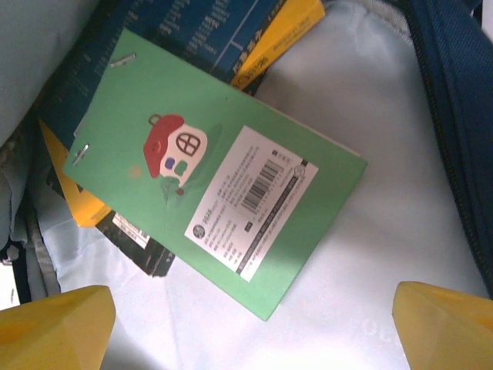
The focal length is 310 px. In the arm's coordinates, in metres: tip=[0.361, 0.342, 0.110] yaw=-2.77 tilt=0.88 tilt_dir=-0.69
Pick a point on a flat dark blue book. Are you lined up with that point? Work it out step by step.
Flat dark blue book: pixel (192, 35)
Where the gripper would land, going straight down: (325, 289)
Error right in the picture ≈ -0.047 m
Error up in the picture ≈ 0.136 m
Picture right, in the arm's axes = (cos(yaw), sin(yaw)) = (cos(-2.77), sin(-2.77)) = (-0.932, -0.363)
Picture up, in the arm's axes = (-sin(yaw), cos(yaw)) = (0.363, -0.932)
Move = error right · picture right + error up · picture up = -0.047 · (-0.932, -0.363) + 0.136 · (0.363, -0.932) = (0.093, -0.110) m
New position = tip + move = (0.361, 0.342) + (0.093, -0.110) = (0.454, 0.232) m
Length of the move = √(0.093² + (-0.110)²) = 0.144 m
Lined up (within 0.02 m)? 0.144 ≥ 0.02, so no
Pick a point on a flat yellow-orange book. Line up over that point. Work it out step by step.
Flat yellow-orange book: pixel (281, 31)
Where the gripper would land, going straight down: (325, 289)
Error right in the picture ≈ -0.001 m
Error up in the picture ≈ 0.131 m
Picture right, in the arm's axes = (cos(yaw), sin(yaw)) = (cos(-2.77), sin(-2.77)) = (-0.932, -0.363)
Picture up, in the arm's axes = (-sin(yaw), cos(yaw)) = (0.363, -0.932)
Move = error right · picture right + error up · picture up = -0.001 · (-0.932, -0.363) + 0.131 · (0.363, -0.932) = (0.048, -0.122) m
New position = tip + move = (0.361, 0.342) + (0.048, -0.122) = (0.409, 0.220) m
Length of the move = √(0.048² + (-0.122)²) = 0.131 m
Already lined up (within 0.02 m)? 0.131 ≥ 0.02, so no
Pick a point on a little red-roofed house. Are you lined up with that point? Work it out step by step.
Little red-roofed house: pixel (179, 146)
Where the gripper would land, going straight down: (325, 289)
Error right in the picture ≈ -0.055 m
Error up in the picture ≈ 0.072 m
Picture right, in the arm's axes = (cos(yaw), sin(yaw)) = (cos(-2.77), sin(-2.77)) = (-0.932, -0.363)
Picture up, in the arm's axes = (-sin(yaw), cos(yaw)) = (0.363, -0.932)
Move = error right · picture right + error up · picture up = -0.055 · (-0.932, -0.363) + 0.072 · (0.363, -0.932) = (0.077, -0.047) m
New position = tip + move = (0.361, 0.342) + (0.077, -0.047) = (0.438, 0.295) m
Length of the move = √(0.077² + (-0.047)²) = 0.090 m
Lined up (within 0.02 m)? 0.090 ≥ 0.02, so no
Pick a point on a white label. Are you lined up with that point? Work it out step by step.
White label: pixel (139, 239)
Where the gripper would land, going straight down: (325, 289)
Error right in the picture ≈ -0.116 m
Error up in the picture ≈ 0.031 m
Picture right, in the arm's axes = (cos(yaw), sin(yaw)) = (cos(-2.77), sin(-2.77)) = (-0.932, -0.363)
Picture up, in the arm's axes = (-sin(yaw), cos(yaw)) = (0.363, -0.932)
Move = error right · picture right + error up · picture up = -0.116 · (-0.932, -0.363) + 0.031 · (0.363, -0.932) = (0.119, 0.013) m
New position = tip + move = (0.361, 0.342) + (0.119, 0.013) = (0.480, 0.355) m
Length of the move = √(0.119² + 0.013²) = 0.120 m
Lined up (within 0.02 m)? 0.120 ≥ 0.02, so no
